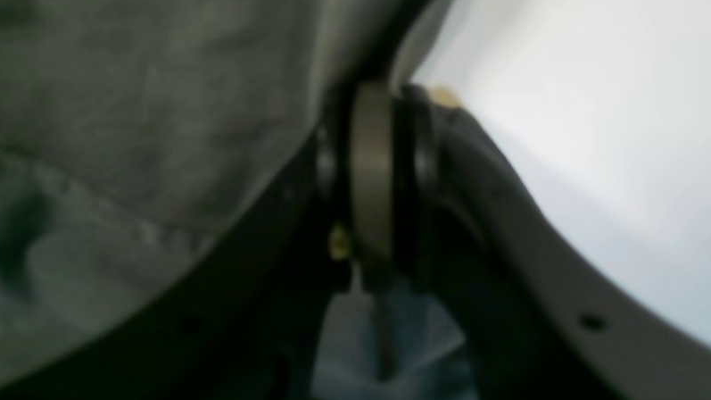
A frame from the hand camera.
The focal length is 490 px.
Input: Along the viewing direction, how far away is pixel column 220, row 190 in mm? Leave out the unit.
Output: 138
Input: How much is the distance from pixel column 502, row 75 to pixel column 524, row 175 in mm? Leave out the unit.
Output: 29
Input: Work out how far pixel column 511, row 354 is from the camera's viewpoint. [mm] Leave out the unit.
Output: 71
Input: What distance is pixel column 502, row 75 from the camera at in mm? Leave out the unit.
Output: 119
